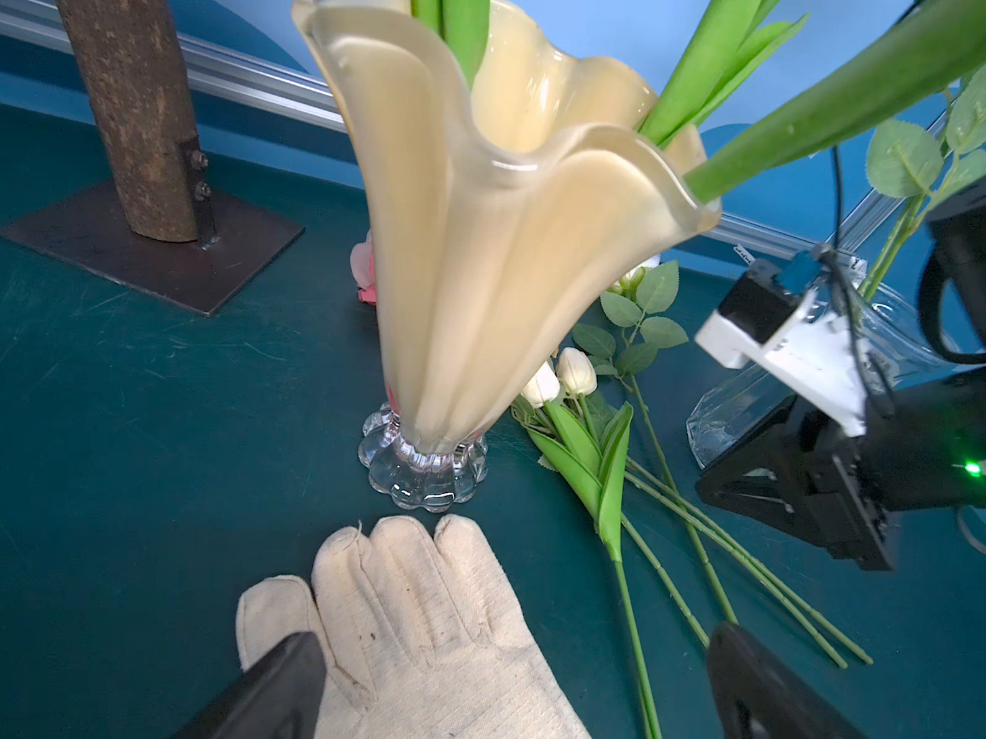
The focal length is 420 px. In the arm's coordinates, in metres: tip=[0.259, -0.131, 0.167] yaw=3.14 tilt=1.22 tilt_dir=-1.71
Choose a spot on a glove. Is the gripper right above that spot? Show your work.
Glove: pixel (436, 665)
Going straight down, the gripper lands at: (411, 712)
Error right in the image ≈ 0.010 m
Error up in the image ≈ 0.019 m
Image right, in the arm's axes = (cos(yaw), sin(yaw)) = (cos(3.14), sin(3.14)) = (-1.000, 0.002)
Image up, in the arm's axes = (-sin(yaw), cos(yaw)) = (-0.002, -1.000)
Move = error right * image right + error up * image up = 0.010 * (-1.000, 0.002) + 0.019 * (-0.002, -1.000) = (-0.010, -0.019) m
New position = tip + move = (0.259, -0.131) + (-0.010, -0.019) = (0.249, -0.150) m
Length of the move = sqrt((-0.010)^2 + (-0.019)^2) = 0.021 m
Lined up (within 0.02 m)? 0.021 >= 0.02, so no
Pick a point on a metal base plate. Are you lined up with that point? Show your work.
Metal base plate: pixel (192, 274)
Going straight down, the gripper lands at: (411, 712)
Error right in the image ≈ -0.201 m
Error up in the image ≈ 0.242 m
Image right, in the arm's axes = (cos(yaw), sin(yaw)) = (cos(3.14), sin(3.14)) = (-1.000, 0.002)
Image up, in the arm's axes = (-sin(yaw), cos(yaw)) = (-0.002, -1.000)
Move = error right * image right + error up * image up = -0.201 * (-1.000, 0.002) + 0.242 * (-0.002, -1.000) = (0.201, -0.242) m
New position = tip + move = (0.259, -0.131) + (0.201, -0.242) = (0.460, -0.373) m
Length of the move = sqrt(0.201^2 + (-0.242)^2) = 0.315 m
Lined up (within 0.02 m)? 0.315 >= 0.02, so no
